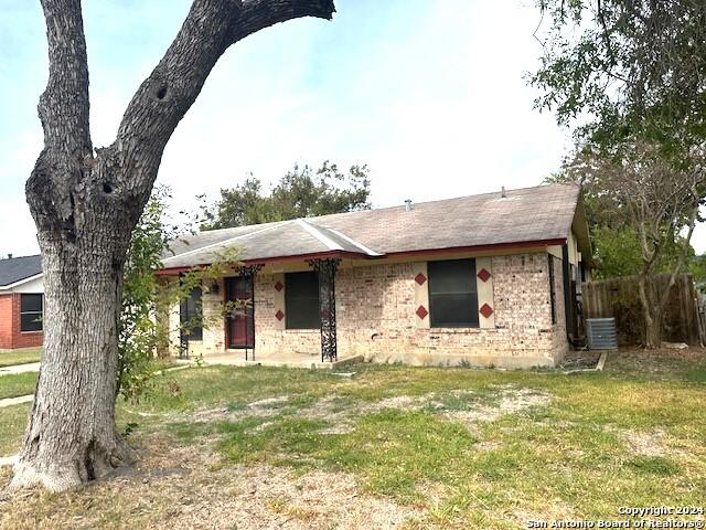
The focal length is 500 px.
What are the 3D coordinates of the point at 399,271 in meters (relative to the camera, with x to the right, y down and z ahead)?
(1.11, 0.14, 11.72)

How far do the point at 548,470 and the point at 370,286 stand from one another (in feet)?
26.8

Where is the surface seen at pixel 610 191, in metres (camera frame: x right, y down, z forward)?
(7.57, -2.15, 14.59)

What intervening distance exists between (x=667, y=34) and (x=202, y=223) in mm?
6168

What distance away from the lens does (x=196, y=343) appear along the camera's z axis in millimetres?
14273

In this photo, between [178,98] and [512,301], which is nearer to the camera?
[178,98]

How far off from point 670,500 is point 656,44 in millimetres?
5527

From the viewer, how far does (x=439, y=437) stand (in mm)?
5035

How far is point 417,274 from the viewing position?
11508mm

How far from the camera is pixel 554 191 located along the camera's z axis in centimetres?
1334

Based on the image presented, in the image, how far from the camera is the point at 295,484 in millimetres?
3998

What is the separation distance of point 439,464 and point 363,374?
18.2 ft

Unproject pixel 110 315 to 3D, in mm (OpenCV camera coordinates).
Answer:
(-2140, 444, 4391)

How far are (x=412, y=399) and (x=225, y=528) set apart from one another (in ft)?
13.9

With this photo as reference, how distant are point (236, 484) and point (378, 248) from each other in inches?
324

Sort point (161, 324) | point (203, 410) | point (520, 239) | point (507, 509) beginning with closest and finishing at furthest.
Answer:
point (507, 509) → point (161, 324) → point (203, 410) → point (520, 239)

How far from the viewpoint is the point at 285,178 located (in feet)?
116

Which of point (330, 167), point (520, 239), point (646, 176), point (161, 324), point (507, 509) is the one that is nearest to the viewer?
point (507, 509)

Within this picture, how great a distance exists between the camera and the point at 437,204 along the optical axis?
15133 mm

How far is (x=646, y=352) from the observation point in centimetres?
1153

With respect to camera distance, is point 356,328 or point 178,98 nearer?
point 178,98

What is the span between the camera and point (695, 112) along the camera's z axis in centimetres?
655

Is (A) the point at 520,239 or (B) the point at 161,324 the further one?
(A) the point at 520,239
